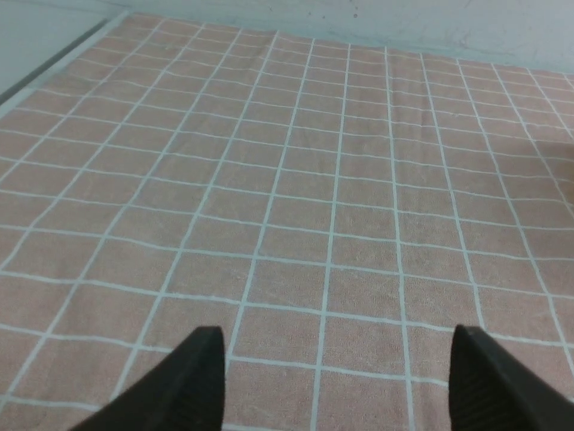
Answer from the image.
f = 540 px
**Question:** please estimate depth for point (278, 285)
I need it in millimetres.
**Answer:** 332

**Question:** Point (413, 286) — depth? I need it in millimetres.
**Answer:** 344

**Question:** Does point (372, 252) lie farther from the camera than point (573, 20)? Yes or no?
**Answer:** No.

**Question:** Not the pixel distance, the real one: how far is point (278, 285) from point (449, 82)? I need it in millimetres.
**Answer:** 428

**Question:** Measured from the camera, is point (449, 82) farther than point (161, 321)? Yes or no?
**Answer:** Yes.

